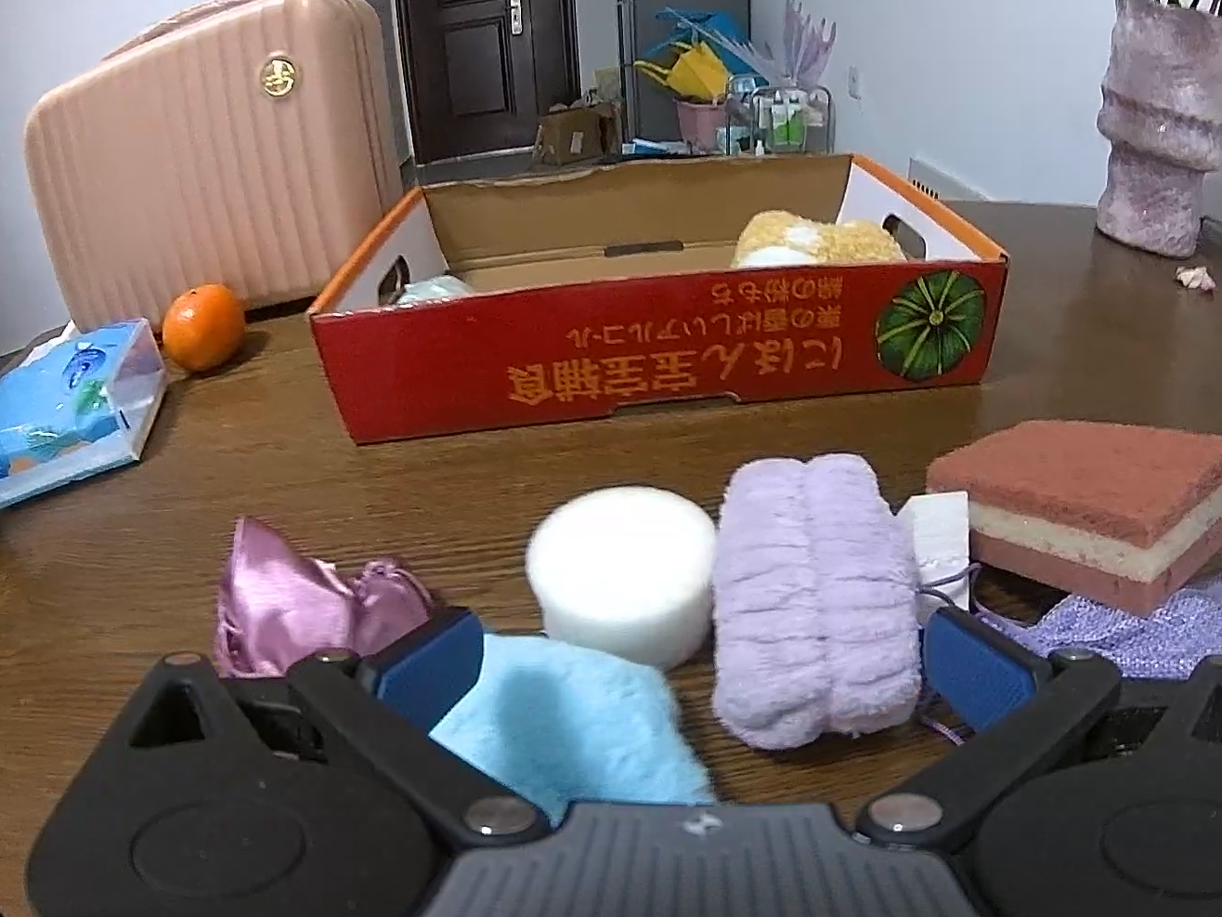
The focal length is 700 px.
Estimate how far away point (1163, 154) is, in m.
0.475
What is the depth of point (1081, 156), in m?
0.899
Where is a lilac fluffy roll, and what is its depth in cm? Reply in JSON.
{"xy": [817, 611], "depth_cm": 16.9}
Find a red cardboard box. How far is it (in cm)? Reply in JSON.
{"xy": [655, 365], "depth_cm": 30.7}
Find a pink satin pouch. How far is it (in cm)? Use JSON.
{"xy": [292, 607], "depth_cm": 16.2}
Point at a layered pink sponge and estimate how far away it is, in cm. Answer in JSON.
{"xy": [1096, 504], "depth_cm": 17.3}
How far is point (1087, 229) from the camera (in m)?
0.579
